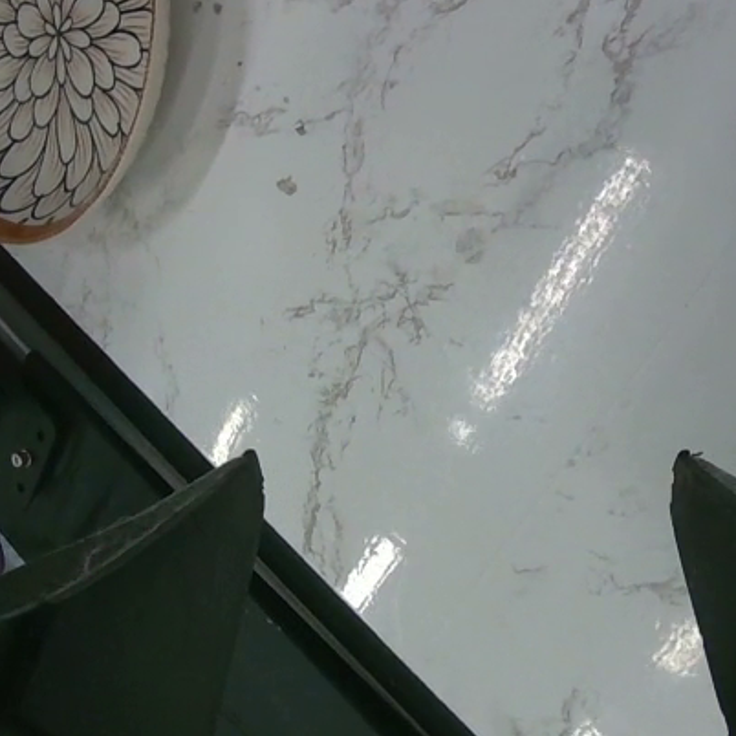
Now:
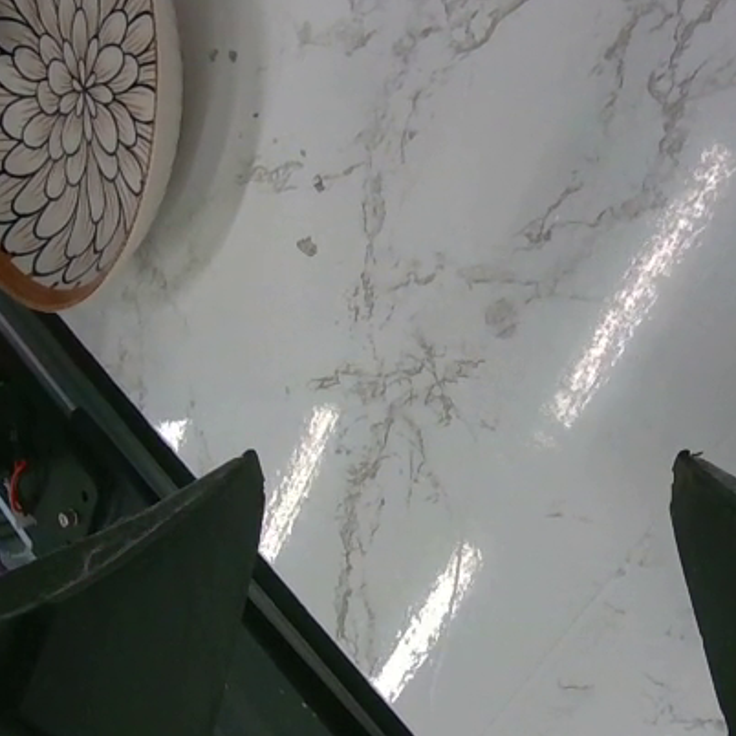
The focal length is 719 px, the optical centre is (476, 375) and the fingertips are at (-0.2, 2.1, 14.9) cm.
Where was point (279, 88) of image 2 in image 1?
[264, 40]
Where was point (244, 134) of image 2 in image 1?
[227, 81]
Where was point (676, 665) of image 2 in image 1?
[617, 539]
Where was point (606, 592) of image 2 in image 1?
[558, 482]
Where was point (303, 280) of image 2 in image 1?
[282, 216]
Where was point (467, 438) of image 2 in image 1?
[436, 354]
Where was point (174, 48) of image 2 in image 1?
out of view
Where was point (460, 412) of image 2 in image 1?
[430, 332]
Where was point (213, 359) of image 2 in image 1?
[185, 295]
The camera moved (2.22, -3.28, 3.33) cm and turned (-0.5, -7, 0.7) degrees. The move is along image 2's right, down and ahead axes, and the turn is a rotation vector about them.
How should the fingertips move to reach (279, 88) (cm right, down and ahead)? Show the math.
Same point in image 1: (264, 40)
Lens distortion: small
Corrected for the turn = (264, 40) rotated by (0.5, 7, -0.7) degrees = (352, 44)
Shift in x = 352 - 279 = 73 px
Pixels from centre = 352 - 476 = -124 px
Depth = (focal length · move right - pixels from centre · move ahead) / shift = (719 · 2.22 - (-124) · 3.33) / 73 = (1596.18 - (-412.92)) / 73 = 2009.1 / 73 = 27.5 cm
Right of the camera = (x - centre x) · depth / focal length = (279 - 476) · 27.5 / 719 = -7.5 cm
Down from the camera = (y - centre y) · depth / focal length = (88 - 375) · 27.5 / 719 = -11.0 cm
From the fingertips = (right, down, depth) - fingertips = (-7.5, -11.0, 27.5) - (-0.2, 2.1, 14.9) = (-7.3, -13.1, 12.6) cm
Between the fingers? no
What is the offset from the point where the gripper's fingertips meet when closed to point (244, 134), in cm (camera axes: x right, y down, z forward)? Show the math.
Same point in image 1: (227, 81)
Lens distortion: small
Corrected for the turn = (227, 81) rotated by (0.5, 7, -0.7) degrees = (318, 86)
Shift in x = 318 - 244 = 74 px
Pixels from centre = 318 - 476 = -158 px
Depth = (focal length · move right - pixels from centre · move ahead) / shift = (719 · 2.22 - (-158) · 3.33) / 74 = (1596.18 - (-526.14)) / 74 = 2122.32 / 74 = 28.7 cm
Right of the camera = (x - centre x) · depth / focal length = (244 - 476) · 28.7 / 719 = -9.3 cm
Down from the camera = (y - centre y) · depth / focal length = (134 - 375) · 28.7 / 719 = -9.6 cm
From the fingertips = (right, down, depth) - fingertips = (-9.3, -9.6, 28.7) - (-0.2, 2.1, 14.9) = (-9.1, -11.7, 13.8) cm
Between the fingers? no
